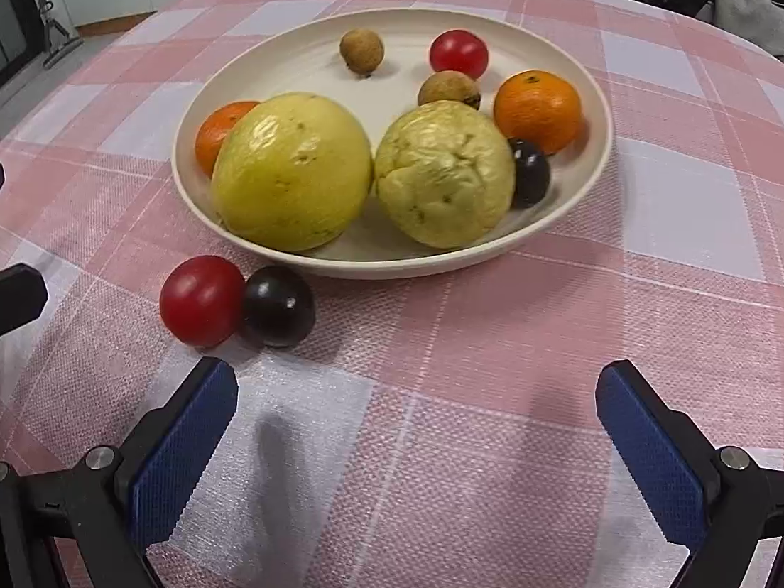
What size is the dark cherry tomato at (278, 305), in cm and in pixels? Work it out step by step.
Real size ≈ 2.5 cm
Opposite edges: (278, 266), (278, 347)
Size in the image = 347 - 266 = 81 px
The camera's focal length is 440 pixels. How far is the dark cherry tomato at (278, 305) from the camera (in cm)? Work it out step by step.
Distance from the camera = focal length × real size / size in the image = 440 × 2.5 / 81 = 13.6 cm
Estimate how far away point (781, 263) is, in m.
0.150
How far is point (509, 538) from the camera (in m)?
0.099
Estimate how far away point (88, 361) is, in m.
0.132
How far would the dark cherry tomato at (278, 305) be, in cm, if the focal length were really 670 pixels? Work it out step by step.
Distance from the camera = focal length × real size / size in the image = 670 × 2.5 / 81 = 20.7 cm
